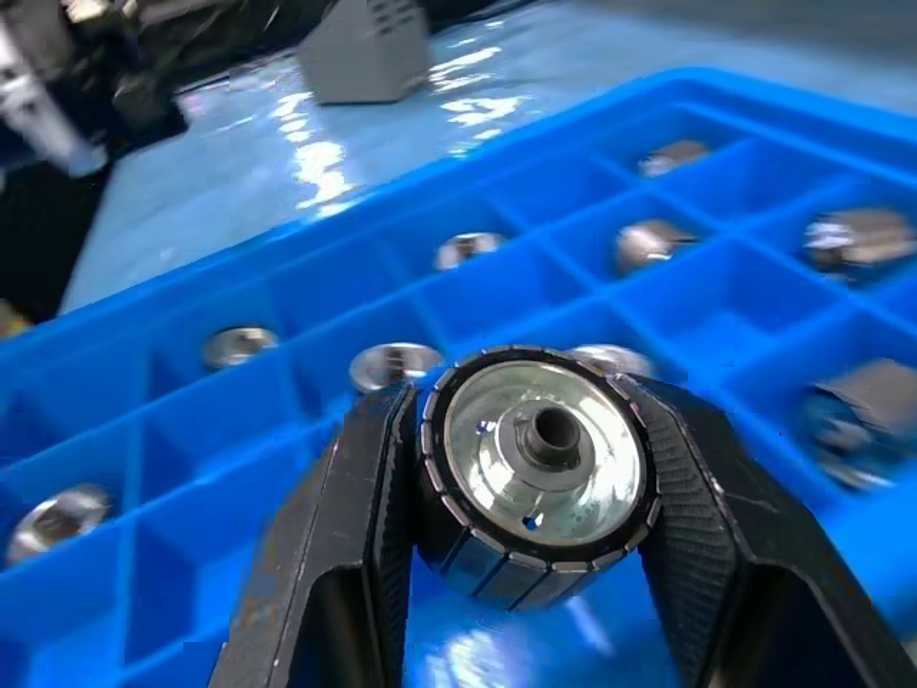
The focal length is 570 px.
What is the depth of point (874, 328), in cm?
16.0
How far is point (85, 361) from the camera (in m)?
0.216
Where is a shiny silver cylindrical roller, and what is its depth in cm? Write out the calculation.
Position in the image: (648, 242)
Edge pixels: (616, 254), (683, 231)
Span in pixels = √((683 - 616)² + (254 - 231)²) = 71 px
Actual span ≈ 2.5 cm
Depth = focal length × actual span / span in pixels = 570 × 2.5 / 71 = 20.1 cm
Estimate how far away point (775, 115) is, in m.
0.222
